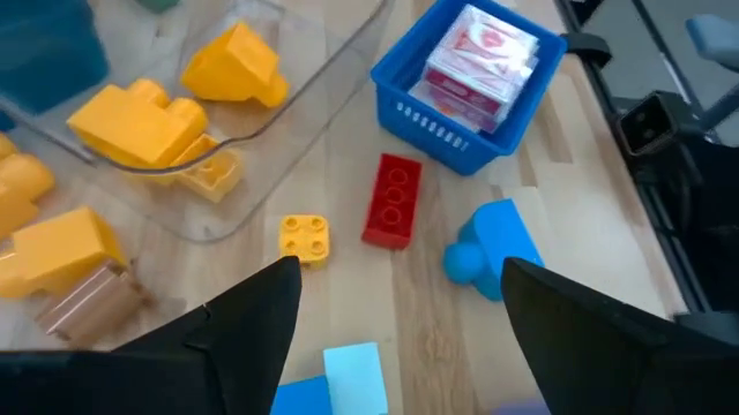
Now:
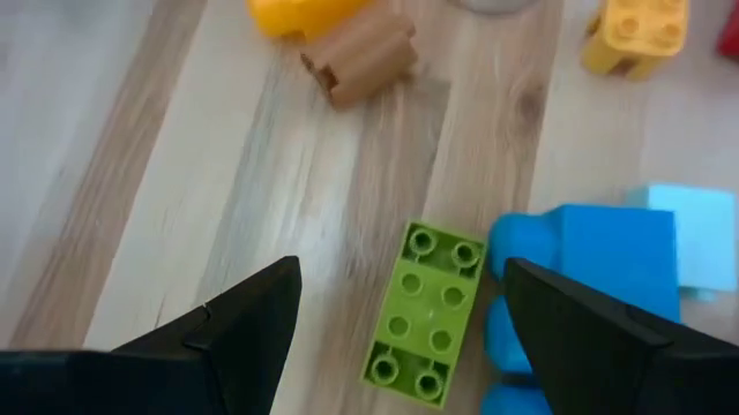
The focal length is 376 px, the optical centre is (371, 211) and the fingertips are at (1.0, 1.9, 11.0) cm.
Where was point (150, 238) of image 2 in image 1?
out of view
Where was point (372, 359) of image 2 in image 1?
out of view
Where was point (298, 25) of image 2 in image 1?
[44, 286]
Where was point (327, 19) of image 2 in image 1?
[68, 279]
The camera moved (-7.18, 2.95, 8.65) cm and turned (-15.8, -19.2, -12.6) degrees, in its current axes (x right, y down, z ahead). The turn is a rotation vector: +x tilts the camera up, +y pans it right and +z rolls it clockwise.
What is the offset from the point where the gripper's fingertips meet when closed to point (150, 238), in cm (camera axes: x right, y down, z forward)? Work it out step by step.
In image 1: out of view, so can't triangulate
Depth by eye ≈ 17.1 cm
Right of the camera ≈ -10.2 cm
Down from the camera ≈ 1.2 cm
From the fingertips = (right, down, depth) − fingertips = (-10.2, 1.2, 17.1) − (1.0, 1.9, 11.0) = (-11.2, -0.7, 6.1) cm
If I closed now, would that point be between the fingertips? no
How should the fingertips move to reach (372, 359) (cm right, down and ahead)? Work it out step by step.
In image 1: out of view, so can't triangulate
Depth by eye ≈ 13.9 cm
Right of the camera = (x − centre x) × depth ÷ focal length = (372 − 371) × 13.9 ÷ 376 = 0.0 cm
Down from the camera = (y − centre y) × depth ÷ focal length = (359 − 211) × 13.9 ÷ 376 = 5.5 cm
From the fingertips = (right, down, depth) − fingertips = (0.0, 5.5, 13.9) − (1.0, 1.9, 11.0) = (-1.0, 3.6, 2.9) cm
If I closed now, would that point be between the fingertips? no
